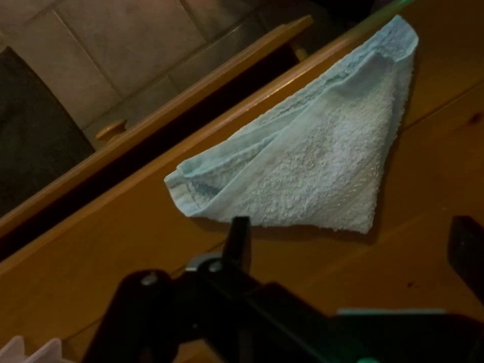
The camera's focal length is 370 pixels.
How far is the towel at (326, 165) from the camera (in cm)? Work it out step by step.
Real size ≈ 13.1 cm
Edges: (283, 101), (369, 228)
Size in the image = √((369 − 283)² + (228 − 101)²) = 153 px
Depth = focal length × real size / size in the image = 370 × 13.1 / 153 = 31.7 cm
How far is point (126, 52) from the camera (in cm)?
109.6
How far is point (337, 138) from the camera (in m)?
0.29
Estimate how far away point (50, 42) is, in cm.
107.8
